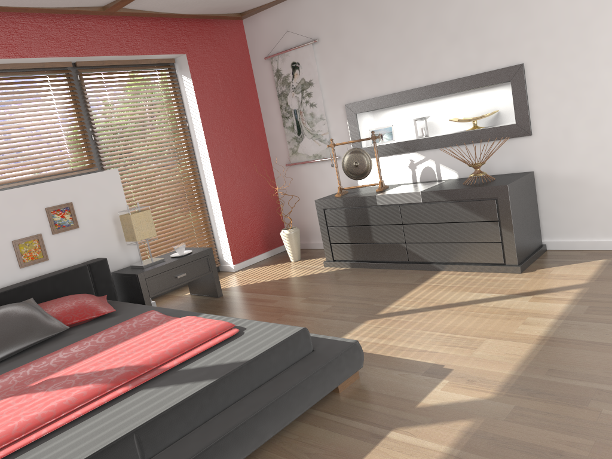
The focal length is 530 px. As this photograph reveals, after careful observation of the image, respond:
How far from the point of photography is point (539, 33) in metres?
3.63

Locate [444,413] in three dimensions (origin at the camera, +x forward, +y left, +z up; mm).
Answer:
(2108, -550, -733)

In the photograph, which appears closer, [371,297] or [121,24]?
[371,297]

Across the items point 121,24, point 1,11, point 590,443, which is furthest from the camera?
point 121,24

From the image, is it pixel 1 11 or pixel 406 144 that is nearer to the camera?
pixel 1 11

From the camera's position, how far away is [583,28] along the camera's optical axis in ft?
11.3

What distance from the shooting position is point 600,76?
3464mm

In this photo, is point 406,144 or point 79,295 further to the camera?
point 406,144

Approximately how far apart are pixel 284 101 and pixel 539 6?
2484 millimetres

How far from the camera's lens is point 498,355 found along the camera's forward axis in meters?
2.50

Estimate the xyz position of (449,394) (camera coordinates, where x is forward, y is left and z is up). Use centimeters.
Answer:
(225, -61, -70)

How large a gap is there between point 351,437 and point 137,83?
3770 millimetres

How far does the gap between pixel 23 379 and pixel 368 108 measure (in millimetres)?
3385

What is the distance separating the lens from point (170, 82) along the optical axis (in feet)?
16.2

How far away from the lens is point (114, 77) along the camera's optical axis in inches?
179

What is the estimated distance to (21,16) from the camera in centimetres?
384

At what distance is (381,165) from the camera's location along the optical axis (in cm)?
475

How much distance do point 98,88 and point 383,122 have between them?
2528 mm

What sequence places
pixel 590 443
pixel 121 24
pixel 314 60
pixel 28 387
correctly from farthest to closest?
pixel 314 60 > pixel 121 24 > pixel 28 387 > pixel 590 443

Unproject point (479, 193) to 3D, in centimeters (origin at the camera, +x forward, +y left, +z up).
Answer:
(362, -119, 24)

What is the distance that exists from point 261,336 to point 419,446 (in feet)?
2.85

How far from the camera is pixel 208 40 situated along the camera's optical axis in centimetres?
507

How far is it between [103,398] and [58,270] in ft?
6.56
